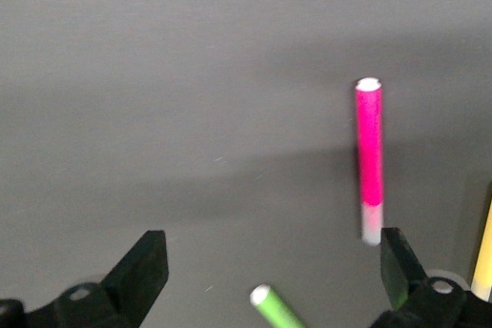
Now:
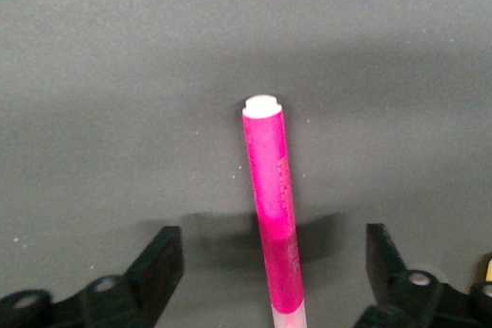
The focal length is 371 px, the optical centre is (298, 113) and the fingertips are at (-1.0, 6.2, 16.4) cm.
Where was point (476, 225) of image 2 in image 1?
[488, 159]
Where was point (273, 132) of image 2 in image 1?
[374, 99]
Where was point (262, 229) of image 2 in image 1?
[360, 160]
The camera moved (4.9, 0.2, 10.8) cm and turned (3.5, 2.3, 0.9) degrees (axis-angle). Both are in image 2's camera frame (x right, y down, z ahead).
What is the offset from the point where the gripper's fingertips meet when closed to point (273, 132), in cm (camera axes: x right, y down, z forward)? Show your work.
Same point in image 1: (374, 99)
Lens distortion: small
Without the rotation = (374, 99) rotated by (-3.5, -2.3, -0.9) degrees = (359, 121)
Disparity in x = 359 − 273 = 86 px
Pixels from centre = 359 − 298 = 61 px
Depth = (focal length × move right − pixels from centre × move ahead) / disparity = (371 × 4.9 − 61 × 10.8) / 86 = (1817.9 − 658.8) / 86 = 1159.1 / 86 = 13.5 cm
Right of the camera = (x − centre x) × depth / focal length = (273 − 298) × 13.5 / 371 = -0.9 cm
Down from the camera = (y − centre y) × depth / focal length = (132 − 113) × 13.5 / 371 = 0.7 cm
Offset = (right, down, depth) − fingertips = (-0.9, 0.7, 13.5) − (-1.0, 6.2, 16.4) = (0.1, -5.5, -2.9) cm
If I closed now, would that point be between the fingertips? no
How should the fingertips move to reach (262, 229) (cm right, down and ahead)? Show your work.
Same point in image 1: (360, 160)
Lens distortion: small
Without the rotation = (360, 160) rotated by (-3.5, -2.3, -0.9) degrees = (346, 182)
Disparity in x = 346 − 262 = 84 px
Pixels from centre = 346 − 298 = 48 px
Depth = (focal length × move right − pixels from centre × move ahead) / disparity = (371 × 4.9 − 48 × 10.8) / 84 = (1817.9 − 518.4) / 84 = 1299.5 / 84 = 15.5 cm
Right of the camera = (x − centre x) × depth / focal length = (262 − 298) × 15.5 / 371 = -1.5 cm
Down from the camera = (y − centre y) × depth / focal length = (229 − 113) × 15.5 / 371 = 4.8 cm
Offset = (right, down, depth) − fingertips = (-1.5, 4.8, 15.5) − (-1.0, 6.2, 16.4) = (-0.5, -1.4, -0.9) cm
If I closed now, would that point be between the fingertips? maybe
